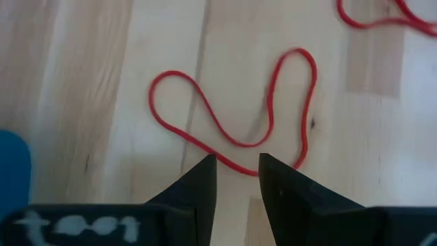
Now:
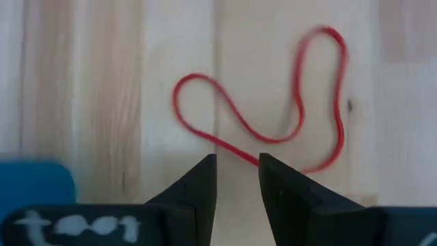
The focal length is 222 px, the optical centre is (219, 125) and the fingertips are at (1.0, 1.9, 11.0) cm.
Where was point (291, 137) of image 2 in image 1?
[260, 143]
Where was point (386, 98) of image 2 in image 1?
[345, 119]
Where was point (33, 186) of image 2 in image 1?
out of view
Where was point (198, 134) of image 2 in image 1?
[171, 130]
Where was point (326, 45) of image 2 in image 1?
[300, 64]
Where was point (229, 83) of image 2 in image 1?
[208, 85]
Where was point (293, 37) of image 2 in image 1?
[272, 53]
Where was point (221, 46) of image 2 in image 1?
[205, 50]
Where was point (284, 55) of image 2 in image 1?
[262, 67]
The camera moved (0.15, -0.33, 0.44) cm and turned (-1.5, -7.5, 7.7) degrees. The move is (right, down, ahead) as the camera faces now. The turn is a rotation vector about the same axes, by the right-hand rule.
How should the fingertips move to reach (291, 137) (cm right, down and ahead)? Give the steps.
Same point in image 1: (260, 143)
Lens distortion: small
Corrected for the turn = (260, 143) rotated by (1.5, 7.5, -7.7) degrees = (293, 130)
Shift in y = 130 - 137 = -7 px, too small to triangulate
Depth ≈ 12.2 cm
Right of the camera = (x - centre x) * depth / focal length = (291 - 219) * 12.2 / 222 = 4.0 cm
Down from the camera = (y - centre y) * depth / focal length = (137 - 125) * 12.2 / 222 = 0.7 cm
From the fingertips = (right, down, depth) - fingertips = (4.0, 0.7, 12.2) - (1.0, 1.9, 11.0) = (3.0, -1.2, 1.2) cm
Would closing now pinch that exact spot? no
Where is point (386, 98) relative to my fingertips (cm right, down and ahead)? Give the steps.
Same point in image 1: (345, 119)
Lens distortion: small
Corrected for the turn = (345, 119) rotated by (1.5, 7.5, -7.7) degrees = (384, 92)
Shift in y = 92 - 98 = -6 px, too small to triangulate
Depth ≈ 12.1 cm
Right of the camera = (x - centre x) * depth / focal length = (386 - 219) * 12.1 / 222 = 9.1 cm
Down from the camera = (y - centre y) * depth / focal length = (98 - 125) * 12.1 / 222 = -1.5 cm
From the fingertips = (right, down, depth) - fingertips = (9.1, -1.5, 12.1) - (1.0, 1.9, 11.0) = (8.1, -3.4, 1.1) cm
Would closing now pinch that exact spot? no
